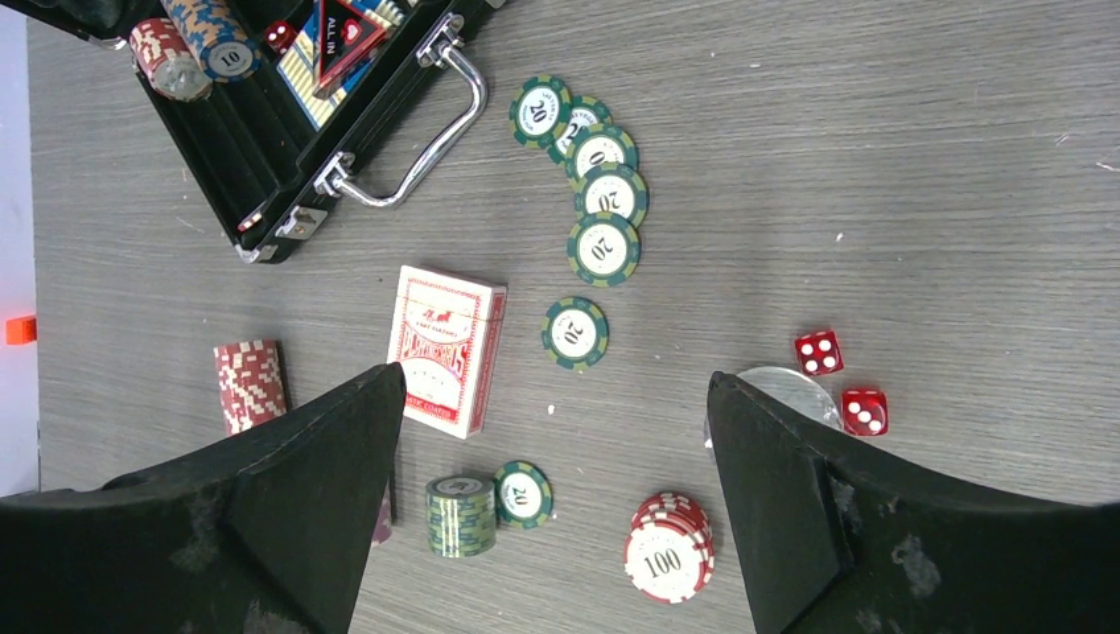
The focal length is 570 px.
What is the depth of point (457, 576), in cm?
36.3
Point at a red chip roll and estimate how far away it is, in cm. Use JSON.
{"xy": [250, 382], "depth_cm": 39.3}
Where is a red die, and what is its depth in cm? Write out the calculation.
Position in the image: (861, 402)
Opposite edges: (843, 412), (886, 412)
Span in pixels = 886 - 843 = 43 px
Actual span ≈ 1.7 cm
Distance from the camera = focal length * actual span / span in pixels = 570 * 1.7 / 43 = 22.5 cm
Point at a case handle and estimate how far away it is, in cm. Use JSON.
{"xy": [437, 53], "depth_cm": 31.1}
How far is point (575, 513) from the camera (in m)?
0.325
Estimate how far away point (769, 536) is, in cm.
10.5
